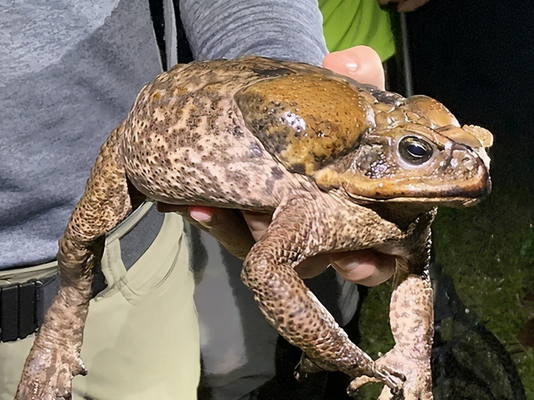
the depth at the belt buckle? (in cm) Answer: 51.4
